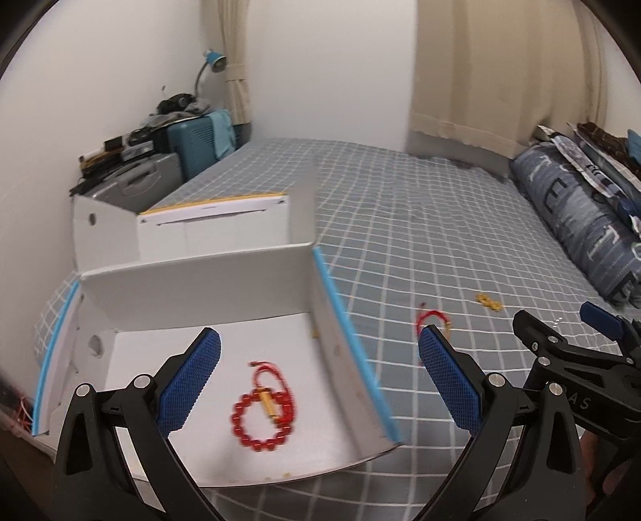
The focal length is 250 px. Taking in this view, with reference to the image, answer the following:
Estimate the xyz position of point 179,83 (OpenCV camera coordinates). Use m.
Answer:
(-0.719, -0.925, 0.867)

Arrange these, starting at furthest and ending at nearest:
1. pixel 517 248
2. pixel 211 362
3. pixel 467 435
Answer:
pixel 517 248 > pixel 467 435 > pixel 211 362

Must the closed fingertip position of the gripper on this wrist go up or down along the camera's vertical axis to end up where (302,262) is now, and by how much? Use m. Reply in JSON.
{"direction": "up", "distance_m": 0.035}

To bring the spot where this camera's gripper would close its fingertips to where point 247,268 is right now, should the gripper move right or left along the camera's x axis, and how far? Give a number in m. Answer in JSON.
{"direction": "left", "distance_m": 0.084}

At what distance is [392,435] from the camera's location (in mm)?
129

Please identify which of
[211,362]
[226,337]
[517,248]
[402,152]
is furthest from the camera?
[402,152]

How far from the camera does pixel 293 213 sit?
46.4 centimetres

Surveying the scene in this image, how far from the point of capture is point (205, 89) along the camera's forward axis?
3.348 feet

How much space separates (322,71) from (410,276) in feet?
3.567

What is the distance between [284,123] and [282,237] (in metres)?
0.944

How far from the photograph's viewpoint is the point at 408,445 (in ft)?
0.667

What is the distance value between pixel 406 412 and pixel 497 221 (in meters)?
0.765

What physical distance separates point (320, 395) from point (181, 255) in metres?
0.387

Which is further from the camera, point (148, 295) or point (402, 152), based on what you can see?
point (402, 152)

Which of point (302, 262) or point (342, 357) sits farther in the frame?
point (302, 262)

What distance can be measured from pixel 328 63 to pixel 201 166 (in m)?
0.783

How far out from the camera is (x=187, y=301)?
0.289 metres

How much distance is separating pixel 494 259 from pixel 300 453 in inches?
23.36

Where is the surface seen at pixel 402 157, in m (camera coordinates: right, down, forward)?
(0.395, -0.495, 1.034)

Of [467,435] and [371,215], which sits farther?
[371,215]

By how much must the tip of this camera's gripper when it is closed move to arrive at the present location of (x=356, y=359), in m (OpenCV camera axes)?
(0.029, 0.040, 0.049)

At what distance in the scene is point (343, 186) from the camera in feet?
2.684

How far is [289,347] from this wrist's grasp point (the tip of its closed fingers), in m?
0.197

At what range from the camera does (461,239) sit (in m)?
0.578

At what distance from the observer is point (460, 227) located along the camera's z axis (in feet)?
2.082

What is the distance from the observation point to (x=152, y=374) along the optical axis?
0.813 ft

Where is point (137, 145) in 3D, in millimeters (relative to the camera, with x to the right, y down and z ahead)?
(-699, -454, 678)
